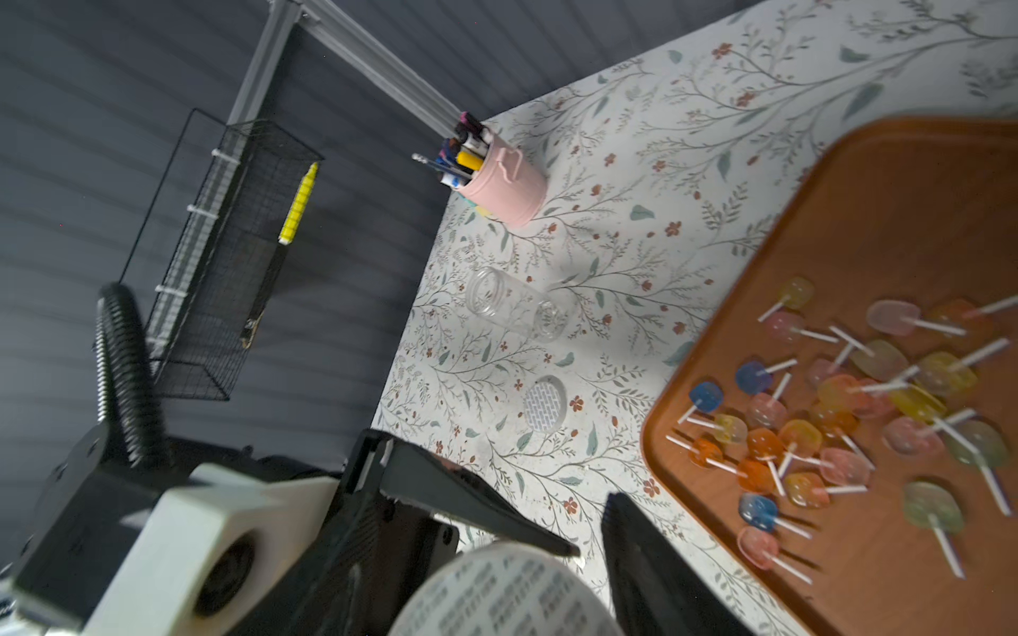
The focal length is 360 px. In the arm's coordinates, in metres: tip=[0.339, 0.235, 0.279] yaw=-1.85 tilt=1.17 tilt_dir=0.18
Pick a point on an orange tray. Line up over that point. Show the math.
Orange tray: at (899, 221)
Going straight down, the gripper lands at: (757, 522)
Error right in the image ≈ 0.135 m
Error up in the image ≈ 0.170 m
Image right, in the arm's axes = (cos(yaw), sin(yaw)) = (cos(-1.85), sin(-1.85)) = (-0.276, -0.961)
Image up, in the arm's axes = (-sin(yaw), cos(yaw)) = (0.961, -0.276)
Move = error right · image right + error up · image up = 0.135 · (-0.276, -0.961) + 0.170 · (0.961, -0.276) = (0.126, -0.177) m
Target = tip + move = (0.339, 0.235) + (0.126, -0.177) = (0.465, 0.058) m
Length of the move = √(0.126² + (-0.177)²) = 0.217 m
Lined up to begin with (within 0.02 m)? 0.217 ≥ 0.02, so no
